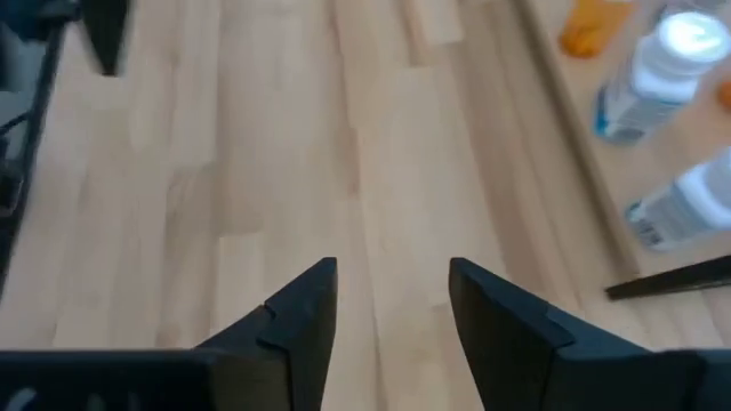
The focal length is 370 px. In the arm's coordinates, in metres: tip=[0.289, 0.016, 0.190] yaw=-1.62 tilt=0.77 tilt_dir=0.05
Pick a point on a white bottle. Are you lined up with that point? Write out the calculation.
White bottle: pixel (648, 91)
Spot straight below the gripper: (401, 330)
Gap right in the image ~ 0.165 m
Gap up in the image ~ 0.137 m
Image right, in the arm's axes = (cos(yaw), sin(yaw)) = (cos(-1.62), sin(-1.62)) = (-0.049, -0.999)
Image up, in the arm's axes = (-sin(yaw), cos(yaw)) = (0.999, -0.049)
Move = gap right * image right + gap up * image up = 0.165 * (-0.049, -0.999) + 0.137 * (0.999, -0.049) = (0.129, -0.172) m
New position = tip + move = (0.289, 0.016) + (0.129, -0.172) = (0.418, -0.156) m
Distance to move = sqrt(0.129**2 + (-0.172)**2) = 0.215 m
Lined up (within 0.02 m)? 0.215 >= 0.02, so no
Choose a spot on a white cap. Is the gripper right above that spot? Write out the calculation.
White cap: pixel (689, 41)
Spot straight below the gripper: (401, 330)
Gap right in the image ~ 0.177 m
Gap up in the image ~ 0.151 m
Image right, in the arm's axes = (cos(yaw), sin(yaw)) = (cos(-1.62), sin(-1.62)) = (-0.049, -0.999)
Image up, in the arm's axes = (-sin(yaw), cos(yaw)) = (0.999, -0.049)
Move = gap right * image right + gap up * image up = 0.177 * (-0.049, -0.999) + 0.151 * (0.999, -0.049) = (0.142, -0.184) m
New position = tip + move = (0.289, 0.016) + (0.142, -0.184) = (0.431, -0.168) m
Distance to move = sqrt(0.142**2 + (-0.184)**2) = 0.232 m
Lined up (within 0.02 m)? 0.232 >= 0.02, so no
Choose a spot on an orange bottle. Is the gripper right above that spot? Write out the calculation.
Orange bottle: pixel (597, 17)
Spot straight below the gripper: (401, 330)
Gap right in the image ~ 0.162 m
Gap up in the image ~ 0.223 m
Image right, in the arm's axes = (cos(yaw), sin(yaw)) = (cos(-1.62), sin(-1.62)) = (-0.049, -0.999)
Image up, in the arm's axes = (-sin(yaw), cos(yaw)) = (0.999, -0.049)
Move = gap right * image right + gap up * image up = 0.162 * (-0.049, -0.999) + 0.223 * (0.999, -0.049) = (0.215, -0.173) m
New position = tip + move = (0.289, 0.016) + (0.215, -0.173) = (0.504, -0.157) m
Distance to move = sqrt(0.215**2 + (-0.173)**2) = 0.276 m
Lined up (within 0.02 m)? 0.276 >= 0.02, so no
